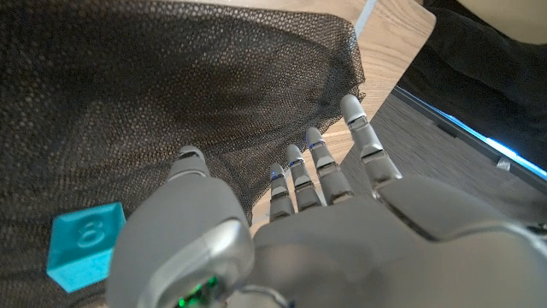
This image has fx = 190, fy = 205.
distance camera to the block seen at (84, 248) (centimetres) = 18.5
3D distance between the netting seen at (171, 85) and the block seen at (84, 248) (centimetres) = 16.9
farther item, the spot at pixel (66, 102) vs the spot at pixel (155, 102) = spot at pixel (155, 102)
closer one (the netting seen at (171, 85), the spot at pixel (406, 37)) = netting seen at (171, 85)
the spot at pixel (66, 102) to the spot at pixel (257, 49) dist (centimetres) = 15.9
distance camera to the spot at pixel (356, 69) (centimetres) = 28.6
